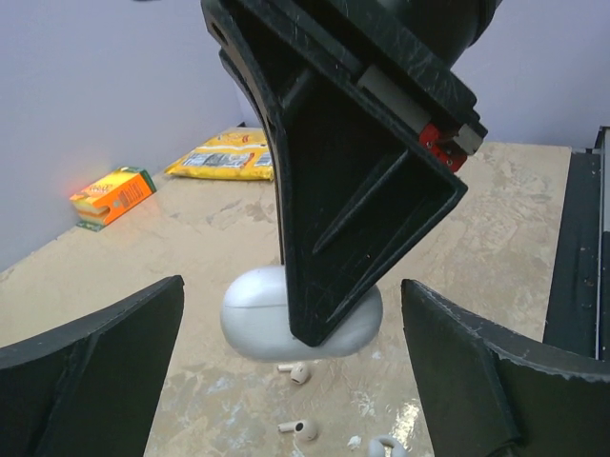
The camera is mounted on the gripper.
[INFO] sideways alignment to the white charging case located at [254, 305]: Left 13mm
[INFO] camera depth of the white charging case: 142mm
